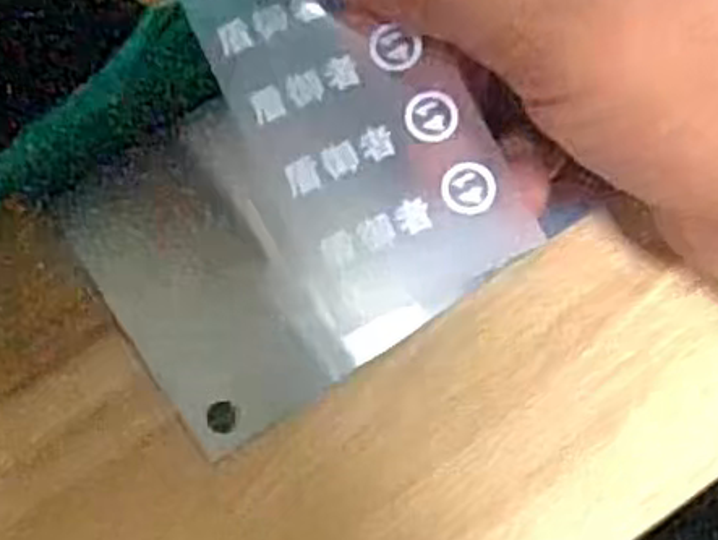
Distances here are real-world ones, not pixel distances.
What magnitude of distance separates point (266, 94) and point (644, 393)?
111 millimetres

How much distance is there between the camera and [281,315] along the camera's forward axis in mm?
245

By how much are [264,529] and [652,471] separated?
0.09 meters

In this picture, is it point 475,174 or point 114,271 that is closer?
point 475,174

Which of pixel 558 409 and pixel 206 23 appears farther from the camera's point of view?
pixel 558 409

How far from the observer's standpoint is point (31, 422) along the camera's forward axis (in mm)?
246

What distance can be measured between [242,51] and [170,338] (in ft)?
0.22

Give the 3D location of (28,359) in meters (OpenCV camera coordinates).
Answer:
(-0.075, 0.020, 0.247)

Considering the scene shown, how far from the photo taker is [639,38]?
0.19 metres

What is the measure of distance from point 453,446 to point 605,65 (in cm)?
9.6

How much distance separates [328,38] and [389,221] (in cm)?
4.0

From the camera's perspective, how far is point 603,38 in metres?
0.19

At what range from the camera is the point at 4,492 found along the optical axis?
0.24 m

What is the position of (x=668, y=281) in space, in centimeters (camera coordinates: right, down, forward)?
(7.3, 0.3, 25.7)

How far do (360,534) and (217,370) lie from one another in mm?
49

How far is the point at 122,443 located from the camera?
0.25 metres

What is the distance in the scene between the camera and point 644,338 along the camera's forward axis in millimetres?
254

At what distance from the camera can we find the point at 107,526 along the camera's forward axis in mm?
244

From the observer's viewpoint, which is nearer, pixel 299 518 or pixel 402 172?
pixel 402 172

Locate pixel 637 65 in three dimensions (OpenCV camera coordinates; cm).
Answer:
(4.8, -3.5, 19.0)

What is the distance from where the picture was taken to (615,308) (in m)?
0.26
